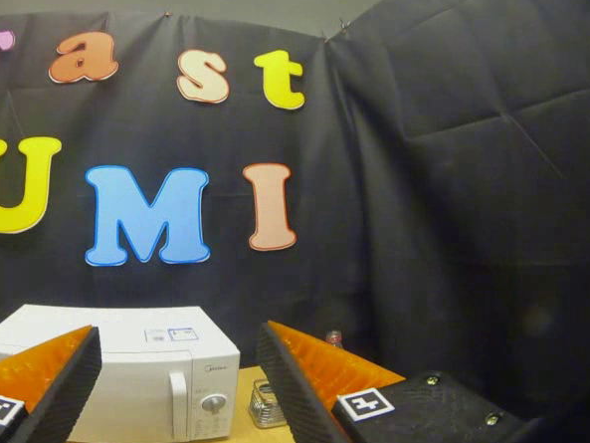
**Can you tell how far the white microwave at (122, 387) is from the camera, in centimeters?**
34.3

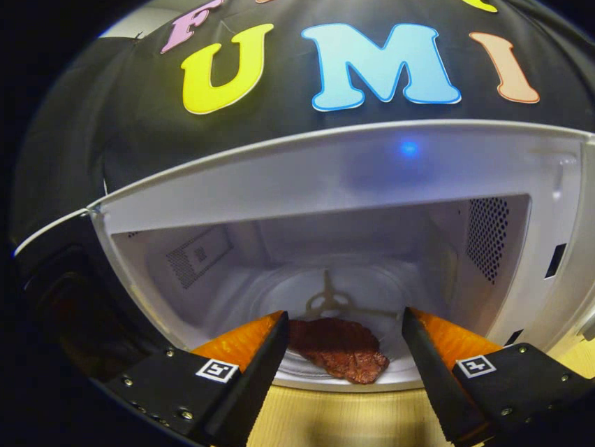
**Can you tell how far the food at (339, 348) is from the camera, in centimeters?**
16.1

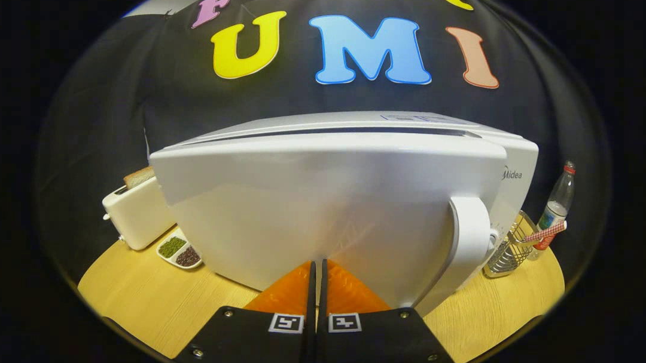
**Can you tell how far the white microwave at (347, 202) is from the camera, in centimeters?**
11.4

